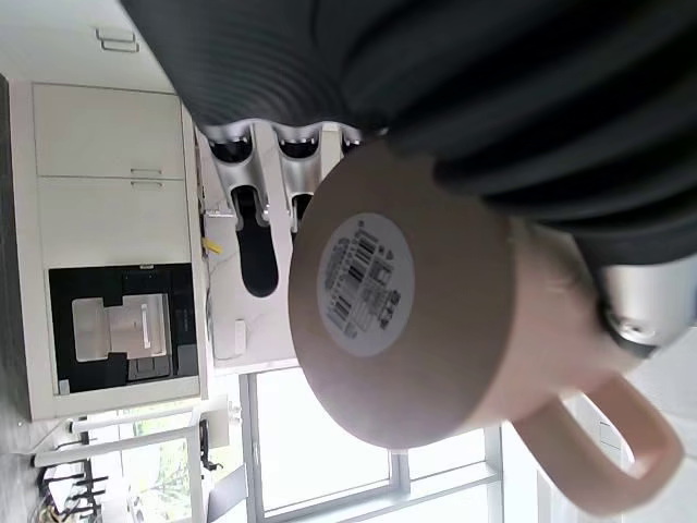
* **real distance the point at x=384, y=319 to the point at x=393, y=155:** 0.04 meters
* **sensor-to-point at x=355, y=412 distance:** 0.10 meters
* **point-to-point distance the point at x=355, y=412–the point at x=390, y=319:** 0.03 meters
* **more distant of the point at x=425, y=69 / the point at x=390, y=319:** the point at x=390, y=319
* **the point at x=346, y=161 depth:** 0.10 meters
